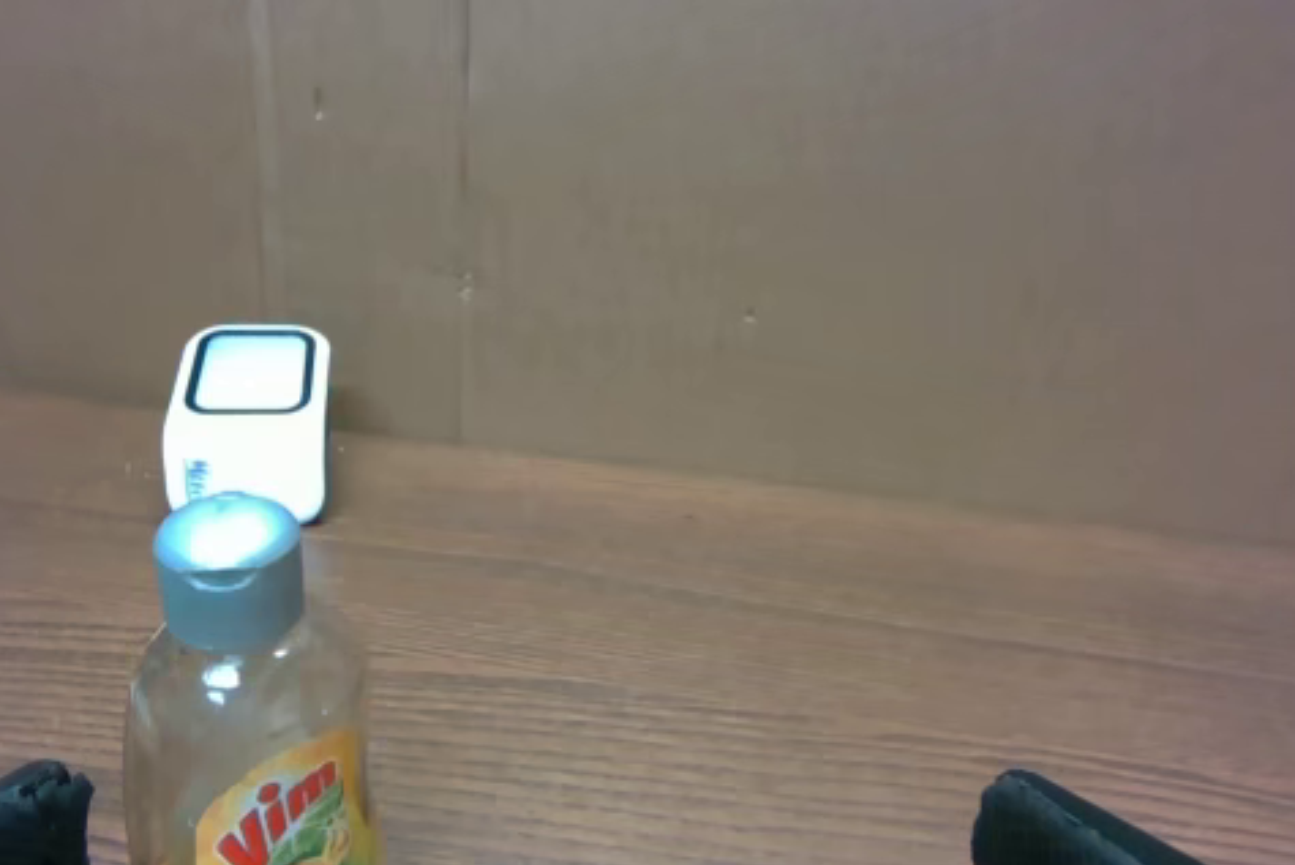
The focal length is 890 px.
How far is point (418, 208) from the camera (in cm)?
59.2
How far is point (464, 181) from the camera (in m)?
0.580
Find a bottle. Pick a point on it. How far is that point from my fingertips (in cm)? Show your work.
Where the fingertips would meet: pixel (552, 812), depth ≈ 9.5 cm
Bottle: pixel (249, 817), depth ≈ 20.5 cm
Forward = object depth − fingertip depth = 20.5 − 9.5 = 11.0 cm
Right of the fingertips ≈ -7.1 cm
Down from the fingertips ≈ 4.2 cm
Total distance = √(forward² + right² + down²) = √(11.0² + (-7.1)² + 4.2²) = 13.7 cm
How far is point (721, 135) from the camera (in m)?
0.540
